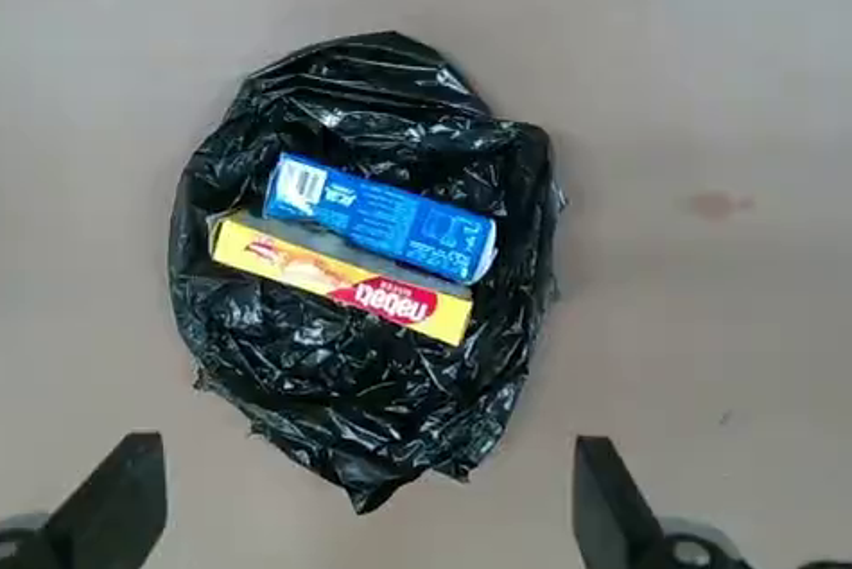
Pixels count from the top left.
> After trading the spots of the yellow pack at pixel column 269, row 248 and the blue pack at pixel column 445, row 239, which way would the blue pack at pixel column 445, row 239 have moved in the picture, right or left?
left
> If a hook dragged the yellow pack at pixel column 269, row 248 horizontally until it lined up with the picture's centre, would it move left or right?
right
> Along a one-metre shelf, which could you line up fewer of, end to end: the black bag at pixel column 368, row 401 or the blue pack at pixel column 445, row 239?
the black bag
